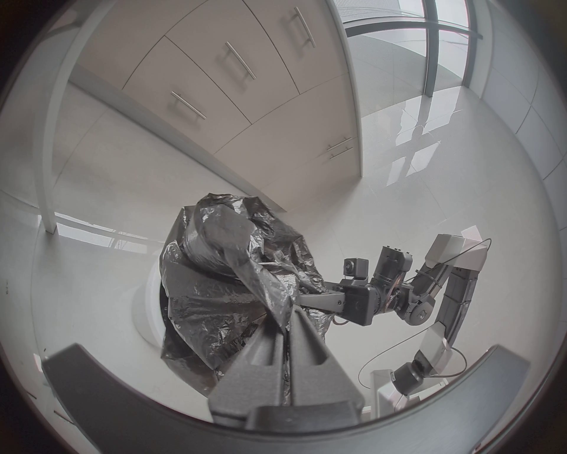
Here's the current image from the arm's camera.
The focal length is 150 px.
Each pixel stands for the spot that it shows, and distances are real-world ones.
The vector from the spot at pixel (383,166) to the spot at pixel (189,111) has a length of 1.281 metres.
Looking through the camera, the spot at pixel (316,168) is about 0.902 metres away.
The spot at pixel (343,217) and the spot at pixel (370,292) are 0.994 metres apart.
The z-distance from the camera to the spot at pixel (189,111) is 0.410 metres.
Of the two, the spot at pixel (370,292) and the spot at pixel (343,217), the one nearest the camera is the spot at pixel (370,292).
